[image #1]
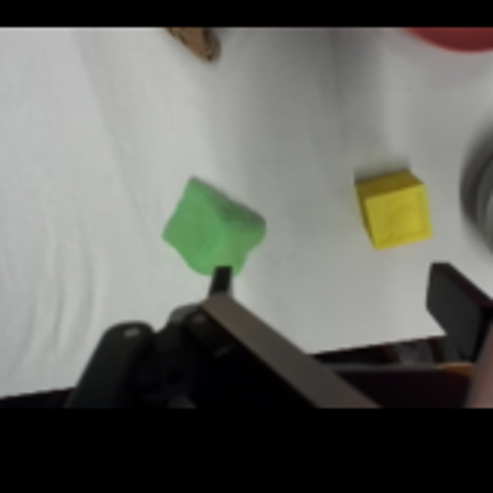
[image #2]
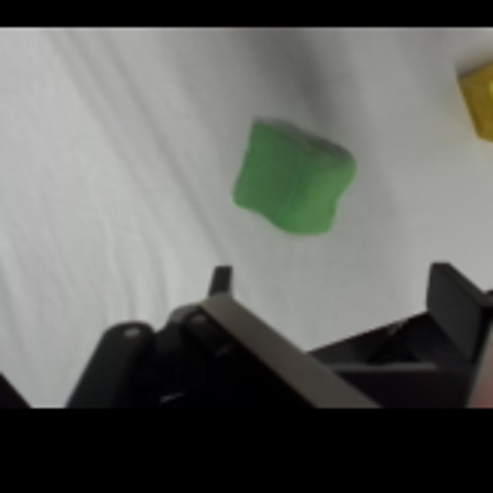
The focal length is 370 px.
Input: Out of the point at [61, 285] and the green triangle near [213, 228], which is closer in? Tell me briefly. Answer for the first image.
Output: The green triangle near [213, 228], by the look of it.
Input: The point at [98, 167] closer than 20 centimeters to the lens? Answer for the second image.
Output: no
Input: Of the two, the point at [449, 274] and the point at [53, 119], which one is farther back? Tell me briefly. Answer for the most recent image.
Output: I think the point at [53, 119].
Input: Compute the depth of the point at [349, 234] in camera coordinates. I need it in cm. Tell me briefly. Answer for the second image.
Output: Its depth is about 36.1 centimeters.
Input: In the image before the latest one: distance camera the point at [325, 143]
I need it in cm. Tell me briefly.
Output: Roughly 36.7 centimeters.
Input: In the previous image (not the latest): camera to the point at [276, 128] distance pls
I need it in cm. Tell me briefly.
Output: I'd say 36.4 centimeters.
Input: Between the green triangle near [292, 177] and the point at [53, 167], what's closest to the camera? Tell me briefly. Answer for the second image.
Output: Going with the green triangle near [292, 177].
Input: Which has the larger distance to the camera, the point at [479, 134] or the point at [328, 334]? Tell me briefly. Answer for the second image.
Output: The point at [328, 334], I'd say.
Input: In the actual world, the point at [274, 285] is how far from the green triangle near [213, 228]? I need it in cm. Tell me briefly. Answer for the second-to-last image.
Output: About 12.2 centimeters apart.
